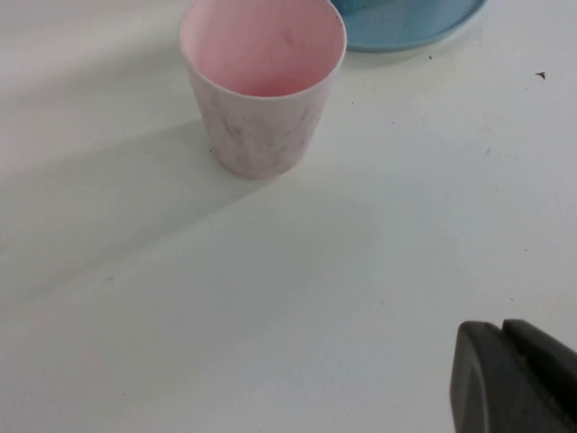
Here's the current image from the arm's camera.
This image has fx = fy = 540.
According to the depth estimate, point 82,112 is 330 mm from the camera.
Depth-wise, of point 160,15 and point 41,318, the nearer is point 41,318.
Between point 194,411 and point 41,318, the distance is 92 mm.
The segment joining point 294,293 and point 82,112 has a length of 172 mm.
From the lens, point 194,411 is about 255 mm away.
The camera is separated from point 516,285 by 288 mm.
